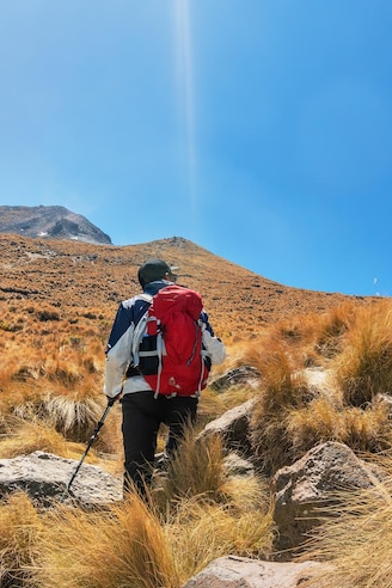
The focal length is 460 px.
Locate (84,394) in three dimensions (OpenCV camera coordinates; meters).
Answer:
(-1.75, 1.58, 7.04)

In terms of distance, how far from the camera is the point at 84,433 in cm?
657

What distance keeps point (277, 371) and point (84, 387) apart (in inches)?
140

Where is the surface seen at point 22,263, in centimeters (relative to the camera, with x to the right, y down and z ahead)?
(-2065, -356, 5409)

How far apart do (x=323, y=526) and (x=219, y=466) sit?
1619 millimetres

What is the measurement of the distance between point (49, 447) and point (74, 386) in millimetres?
2168

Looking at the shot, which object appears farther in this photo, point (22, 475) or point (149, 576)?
point (22, 475)

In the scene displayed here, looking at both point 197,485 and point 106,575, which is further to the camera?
point 197,485

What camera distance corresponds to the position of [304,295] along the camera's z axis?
56.2 meters

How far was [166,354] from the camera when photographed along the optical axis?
383 cm

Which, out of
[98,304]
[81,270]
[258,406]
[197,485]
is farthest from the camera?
[81,270]

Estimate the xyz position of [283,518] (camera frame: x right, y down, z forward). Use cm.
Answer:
(60, 153, 306)

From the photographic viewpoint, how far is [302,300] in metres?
50.5

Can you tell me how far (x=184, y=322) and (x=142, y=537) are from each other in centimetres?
174

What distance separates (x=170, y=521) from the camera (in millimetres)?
3430

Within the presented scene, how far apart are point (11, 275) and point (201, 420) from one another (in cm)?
4427

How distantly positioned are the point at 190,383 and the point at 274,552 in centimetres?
146

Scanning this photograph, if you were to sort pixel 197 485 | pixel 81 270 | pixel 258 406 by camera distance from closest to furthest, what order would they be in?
pixel 197 485
pixel 258 406
pixel 81 270

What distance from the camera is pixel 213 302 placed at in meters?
48.6

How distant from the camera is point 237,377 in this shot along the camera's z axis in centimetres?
670

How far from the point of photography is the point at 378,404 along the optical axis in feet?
12.8

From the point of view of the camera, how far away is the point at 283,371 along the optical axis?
4867mm

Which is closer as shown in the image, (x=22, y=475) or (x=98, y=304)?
(x=22, y=475)
